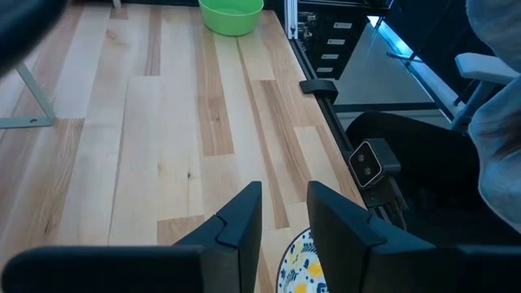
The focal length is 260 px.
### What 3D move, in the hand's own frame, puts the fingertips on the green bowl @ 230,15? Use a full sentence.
Move the gripper 6.5 cm left, 11.6 cm up and 40.1 cm forward.

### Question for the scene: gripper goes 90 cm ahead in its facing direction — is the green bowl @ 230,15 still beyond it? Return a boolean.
false

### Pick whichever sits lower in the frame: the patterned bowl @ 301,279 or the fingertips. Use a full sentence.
The patterned bowl @ 301,279 is lower in the frame.

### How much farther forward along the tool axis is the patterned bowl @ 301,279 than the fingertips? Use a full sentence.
Depth-wise, along the approach, the patterned bowl @ 301,279 lies in front of the fingers by 8.2 cm.

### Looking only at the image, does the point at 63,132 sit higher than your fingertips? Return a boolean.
True.

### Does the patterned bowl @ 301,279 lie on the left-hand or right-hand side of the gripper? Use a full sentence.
The side of the gripper that the patterned bowl @ 301,279 is on is the right.

